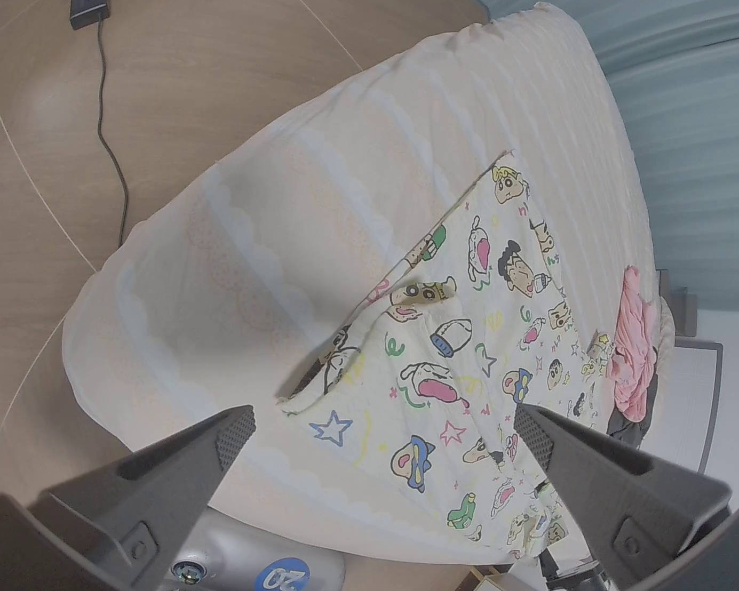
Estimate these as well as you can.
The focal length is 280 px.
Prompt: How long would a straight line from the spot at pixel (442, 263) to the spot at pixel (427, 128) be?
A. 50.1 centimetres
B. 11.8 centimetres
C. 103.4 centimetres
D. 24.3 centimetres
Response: B.

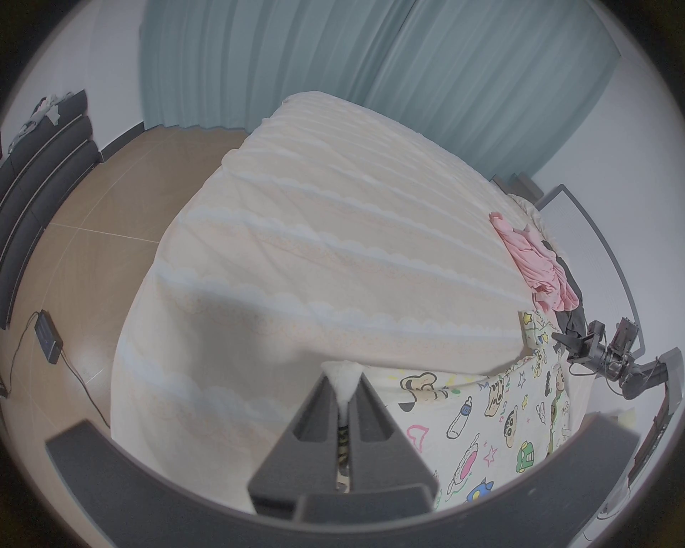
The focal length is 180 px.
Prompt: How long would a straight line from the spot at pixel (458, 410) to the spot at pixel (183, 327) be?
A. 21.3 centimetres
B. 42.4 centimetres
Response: A.

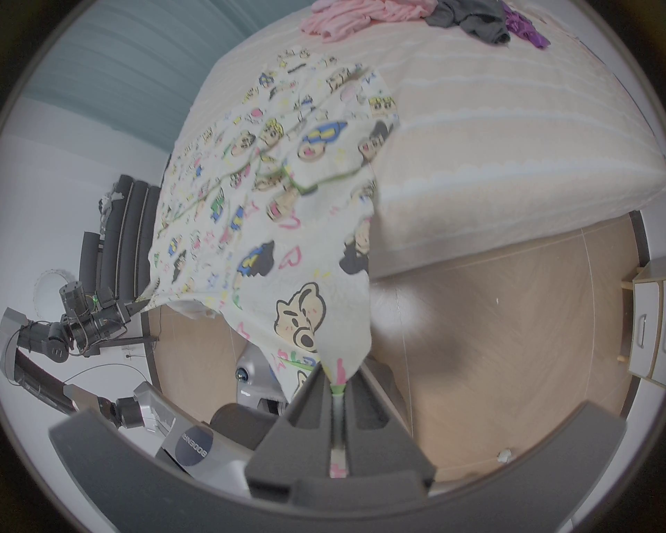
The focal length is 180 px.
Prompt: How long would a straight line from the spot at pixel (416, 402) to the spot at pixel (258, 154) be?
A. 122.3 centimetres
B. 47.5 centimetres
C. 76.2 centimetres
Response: C.

